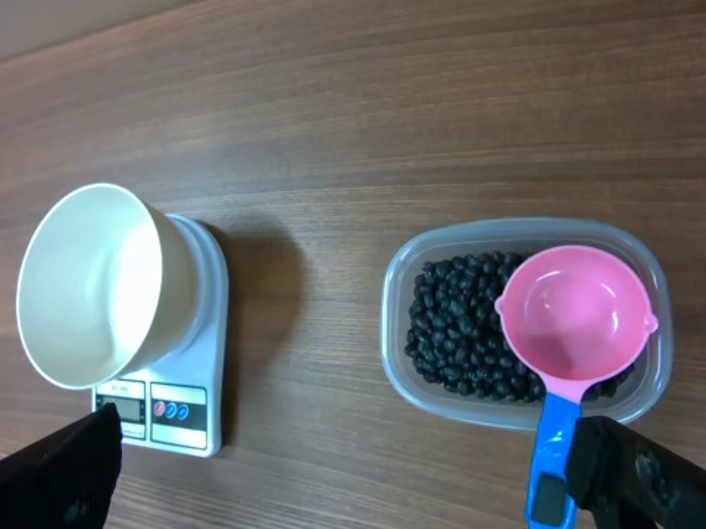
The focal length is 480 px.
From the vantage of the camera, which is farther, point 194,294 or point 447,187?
point 194,294

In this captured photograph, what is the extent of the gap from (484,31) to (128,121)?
0.40 meters

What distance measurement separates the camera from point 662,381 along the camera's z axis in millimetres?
247

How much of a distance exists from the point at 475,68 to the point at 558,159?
104mm

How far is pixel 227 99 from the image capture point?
0.49m

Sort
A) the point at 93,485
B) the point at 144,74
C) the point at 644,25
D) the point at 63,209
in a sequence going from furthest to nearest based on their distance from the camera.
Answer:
the point at 144,74, the point at 63,209, the point at 644,25, the point at 93,485

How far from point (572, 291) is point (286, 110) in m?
0.31

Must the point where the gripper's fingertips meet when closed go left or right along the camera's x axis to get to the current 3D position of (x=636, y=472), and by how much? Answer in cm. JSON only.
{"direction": "right", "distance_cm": 4.7}

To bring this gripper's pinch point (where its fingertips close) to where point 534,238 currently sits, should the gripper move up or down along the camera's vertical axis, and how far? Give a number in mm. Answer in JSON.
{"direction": "up", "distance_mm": 50}

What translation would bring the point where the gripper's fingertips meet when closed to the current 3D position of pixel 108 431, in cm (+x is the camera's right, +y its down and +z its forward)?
(-4.6, -0.3, -0.5)

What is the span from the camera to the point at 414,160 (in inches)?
15.65

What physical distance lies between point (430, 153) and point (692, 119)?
0.598 ft

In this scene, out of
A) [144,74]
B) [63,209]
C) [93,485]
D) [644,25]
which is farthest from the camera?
[144,74]

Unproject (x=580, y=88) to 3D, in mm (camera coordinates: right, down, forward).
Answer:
(170, -131, 354)

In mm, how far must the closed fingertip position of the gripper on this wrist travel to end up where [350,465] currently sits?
310

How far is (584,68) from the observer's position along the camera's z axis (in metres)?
0.35

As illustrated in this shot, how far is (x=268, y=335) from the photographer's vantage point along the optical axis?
1.398ft

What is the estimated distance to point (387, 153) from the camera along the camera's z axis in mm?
408

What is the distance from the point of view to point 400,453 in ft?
1.20

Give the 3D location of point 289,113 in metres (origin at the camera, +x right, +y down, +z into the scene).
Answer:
(-0.061, -0.144, 0.455)

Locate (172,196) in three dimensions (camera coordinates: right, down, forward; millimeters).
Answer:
(-188, -71, 497)

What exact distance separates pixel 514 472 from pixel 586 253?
16.9cm

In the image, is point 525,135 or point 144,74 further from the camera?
point 144,74

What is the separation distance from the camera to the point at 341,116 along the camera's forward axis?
1.415ft

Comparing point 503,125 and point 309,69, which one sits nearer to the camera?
point 503,125

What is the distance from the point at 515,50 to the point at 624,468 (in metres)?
0.37

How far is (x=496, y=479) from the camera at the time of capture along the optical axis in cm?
33.6
